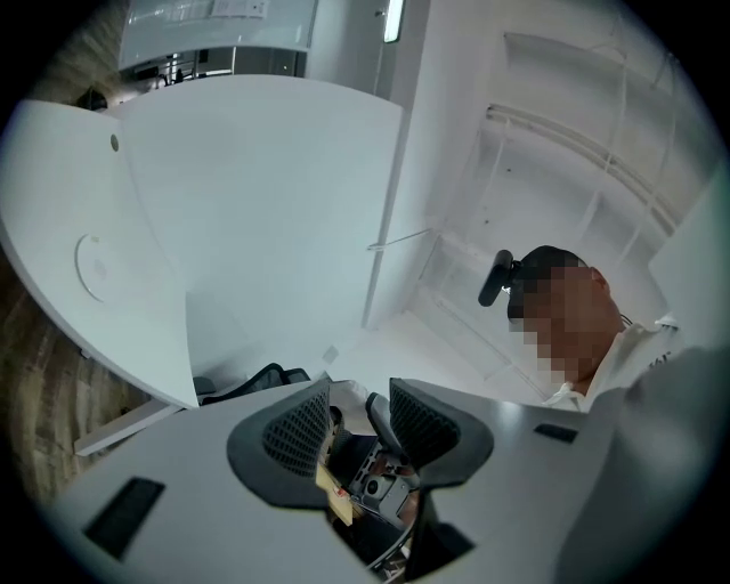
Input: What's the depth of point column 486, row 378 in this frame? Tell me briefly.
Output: The depth of point column 486, row 378 is 2.17 m.
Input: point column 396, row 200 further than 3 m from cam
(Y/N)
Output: N.
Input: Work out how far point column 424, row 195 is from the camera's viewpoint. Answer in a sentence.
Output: Measured from the camera, point column 424, row 195 is 1.43 m away.
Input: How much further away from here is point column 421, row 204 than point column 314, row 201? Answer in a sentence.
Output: From the viewpoint, point column 421, row 204 is farther than point column 314, row 201 by approximately 0.59 m.
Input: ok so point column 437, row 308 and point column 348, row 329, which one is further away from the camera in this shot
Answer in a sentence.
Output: As for point column 437, row 308 and point column 348, row 329, the farther away is point column 437, row 308.
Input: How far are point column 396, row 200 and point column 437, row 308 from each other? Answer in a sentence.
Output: A string stretched from point column 396, row 200 to point column 437, row 308 would measure 1.85 m.
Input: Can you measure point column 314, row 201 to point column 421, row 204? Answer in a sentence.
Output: The actual distance between point column 314, row 201 and point column 421, row 204 is close to 1.06 m.
